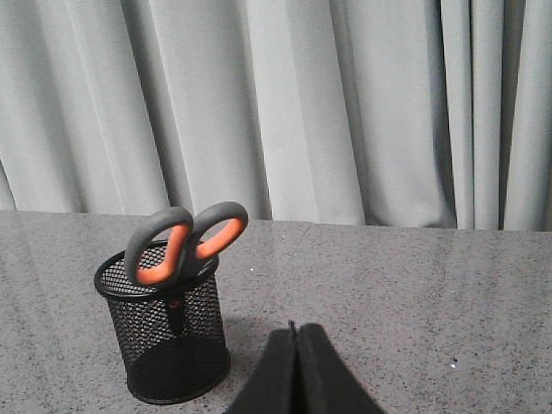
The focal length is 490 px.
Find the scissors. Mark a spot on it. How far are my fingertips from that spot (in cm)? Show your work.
Where the fingertips would meet: at (300, 365), depth ≈ 11.7 cm
Scissors: at (187, 254), depth ≈ 30.7 cm
Forward = object depth − fingertip depth = 30.7 − 11.7 = 19.0 cm
Right of the fingertips ≈ -6.9 cm
Down from the fingertips ≈ -1.7 cm
Distance = √(forward² + right² + down²) = √(19.0² + (-6.9)² + (-1.7)²) = 20.3 cm
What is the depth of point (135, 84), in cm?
67.0
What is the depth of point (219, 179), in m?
0.689
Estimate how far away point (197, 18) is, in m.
0.610
